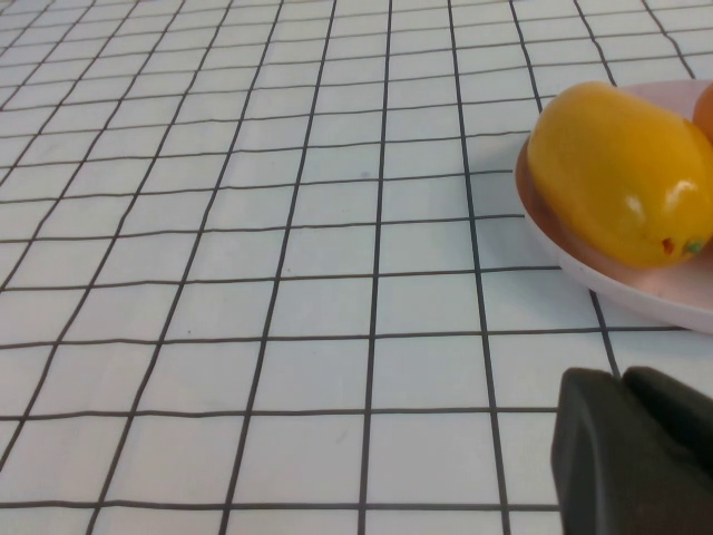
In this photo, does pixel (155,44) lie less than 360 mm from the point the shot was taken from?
no
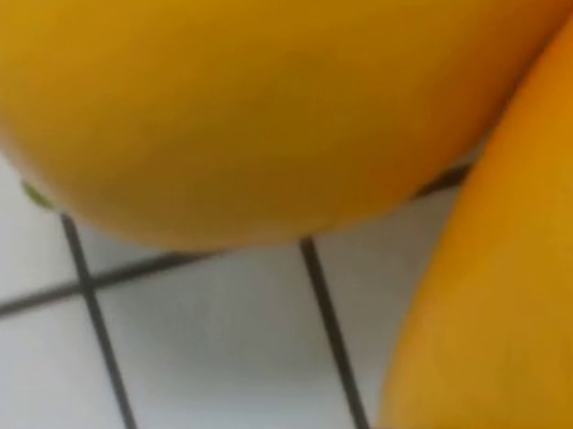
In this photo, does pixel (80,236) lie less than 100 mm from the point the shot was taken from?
no
